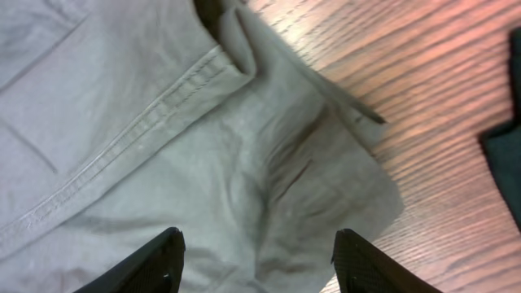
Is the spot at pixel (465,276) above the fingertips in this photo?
no
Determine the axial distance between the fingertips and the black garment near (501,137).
0.073 m
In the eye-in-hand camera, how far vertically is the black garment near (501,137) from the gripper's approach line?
0.011 m up
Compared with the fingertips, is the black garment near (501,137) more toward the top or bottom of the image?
top
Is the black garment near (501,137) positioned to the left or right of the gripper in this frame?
right
